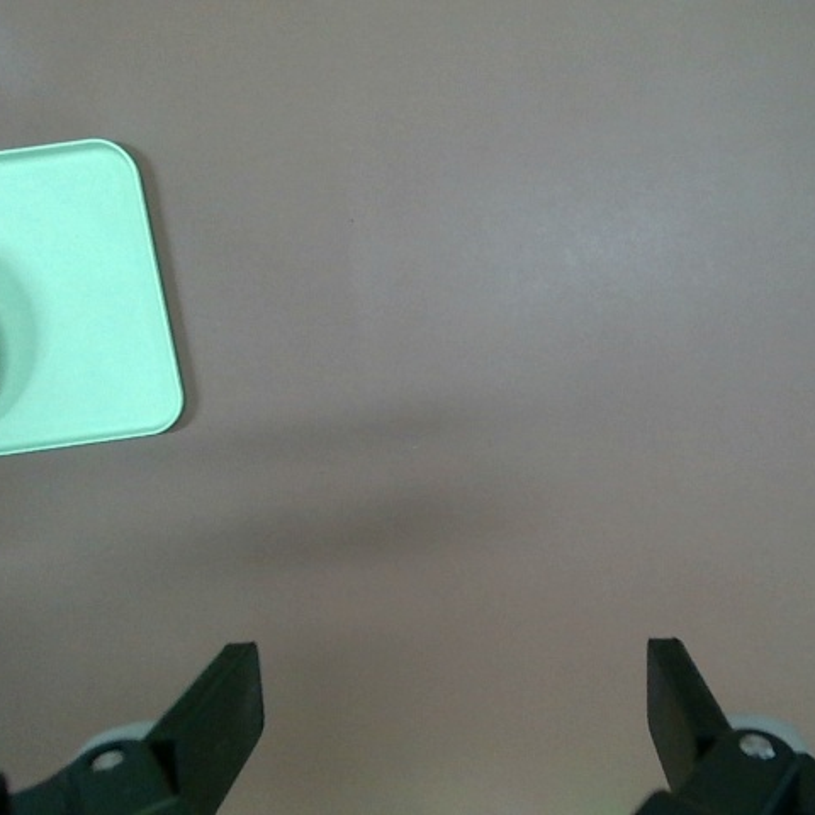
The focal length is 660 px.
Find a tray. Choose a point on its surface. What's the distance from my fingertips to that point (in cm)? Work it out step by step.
Where the fingertips would meet: at (455, 649), depth ≈ 16.4 cm
Tray: at (55, 262), depth ≈ 59.2 cm
Forward = object depth - fingertip depth = 59.2 - 16.4 = 42.8 cm
Right of the fingertips ≈ -39.3 cm
Down from the fingertips ≈ -19.4 cm
Total distance = √(forward² + right² + down²) = √(42.8² + (-39.3)² + (-19.4)²) = 61.3 cm
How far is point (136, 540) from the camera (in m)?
0.63
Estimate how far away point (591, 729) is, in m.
0.66
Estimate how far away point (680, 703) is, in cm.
12.0
